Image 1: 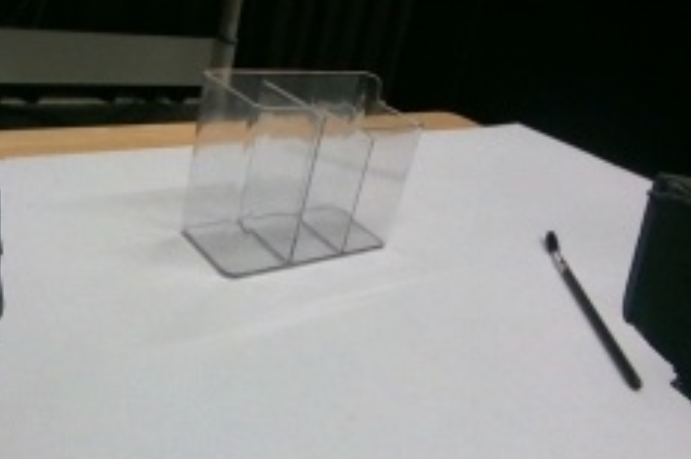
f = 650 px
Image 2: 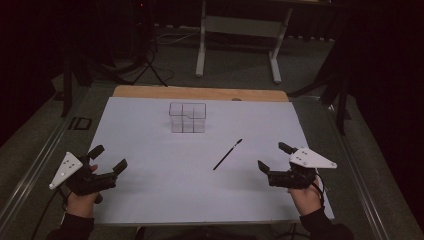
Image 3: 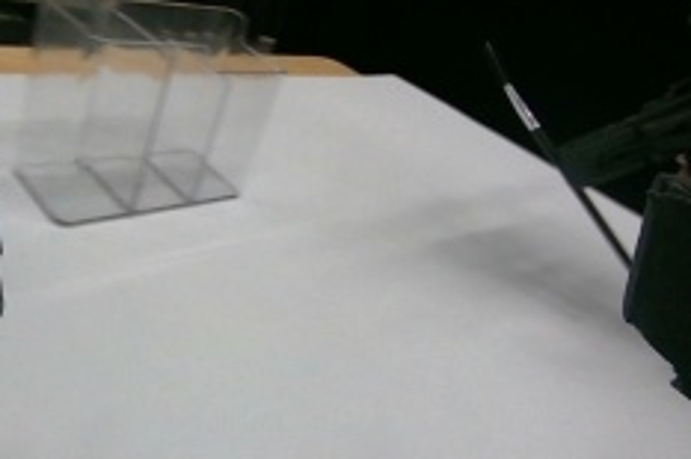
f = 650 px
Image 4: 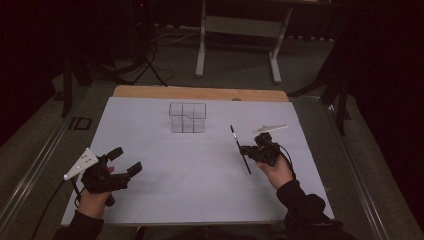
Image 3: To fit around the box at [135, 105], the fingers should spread 13.0 centimeters.
